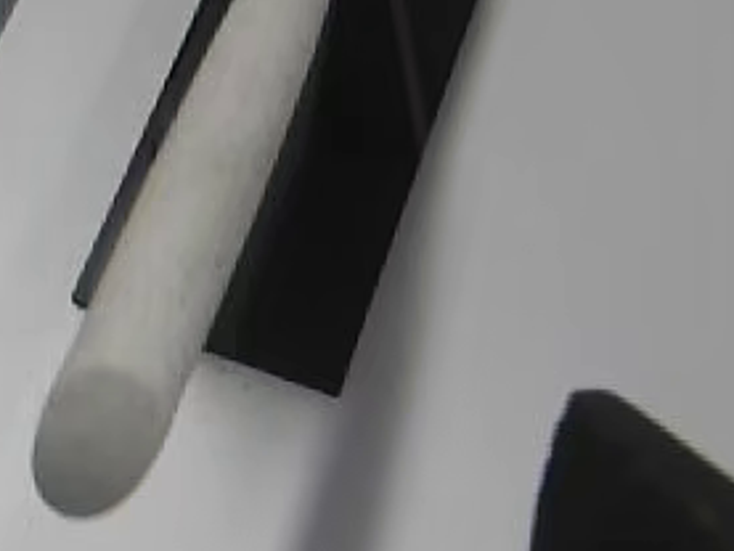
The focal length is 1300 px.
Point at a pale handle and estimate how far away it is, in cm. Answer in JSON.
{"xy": [147, 327], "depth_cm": 19.4}
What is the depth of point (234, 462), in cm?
34.3
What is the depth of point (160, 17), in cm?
39.3
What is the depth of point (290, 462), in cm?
34.2
